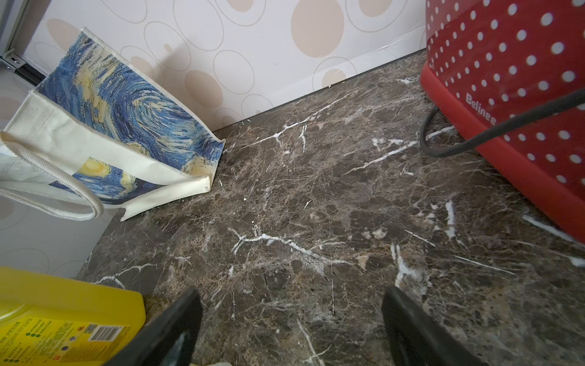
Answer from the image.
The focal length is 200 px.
> does the camera sit more than 300 mm from point (166, 54)
Answer yes or no.
Yes.
> Tell me the distance from the camera to point (433, 250). (in mm) Roughly is fine.
Approximately 206 mm.
> Tell me the distance from the camera to point (450, 27). (in mm) Roughly is fine.
Approximately 201 mm.
> Depth estimate for point (283, 294), please. (in mm) Roughly is fine.
Approximately 258 mm.
